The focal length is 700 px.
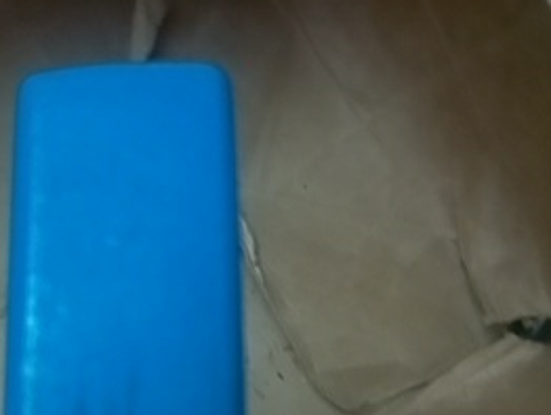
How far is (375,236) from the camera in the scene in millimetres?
234

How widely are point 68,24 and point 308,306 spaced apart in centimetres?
11.4

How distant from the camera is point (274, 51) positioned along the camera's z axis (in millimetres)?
230

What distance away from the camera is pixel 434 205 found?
0.238 metres

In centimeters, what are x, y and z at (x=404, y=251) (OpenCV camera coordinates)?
(4.0, 1.4, 23.5)

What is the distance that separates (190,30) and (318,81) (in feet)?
0.140

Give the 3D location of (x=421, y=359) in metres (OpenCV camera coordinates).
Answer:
(0.046, 0.047, 0.229)

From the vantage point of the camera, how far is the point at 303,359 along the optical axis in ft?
0.727

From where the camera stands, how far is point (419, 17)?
0.710 ft

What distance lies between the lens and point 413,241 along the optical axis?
0.777 ft

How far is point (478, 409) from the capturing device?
8.36 inches

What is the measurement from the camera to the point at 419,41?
0.221 m

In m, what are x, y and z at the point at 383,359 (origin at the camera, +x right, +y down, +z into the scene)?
(0.034, 0.047, 0.226)

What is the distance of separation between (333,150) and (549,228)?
0.214 ft

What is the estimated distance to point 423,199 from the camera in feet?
0.783
